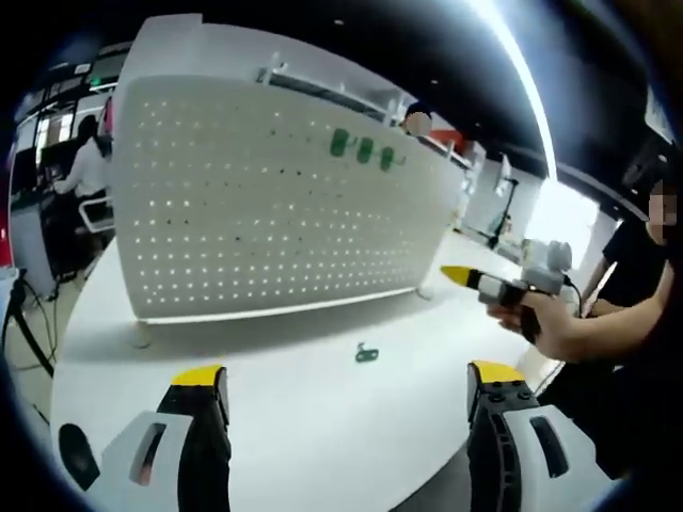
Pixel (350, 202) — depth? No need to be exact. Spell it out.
three hundred seventy-nine millimetres
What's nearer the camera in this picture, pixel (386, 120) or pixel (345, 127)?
pixel (345, 127)
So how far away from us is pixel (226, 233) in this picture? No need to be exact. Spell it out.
two hundred eighty-nine millimetres
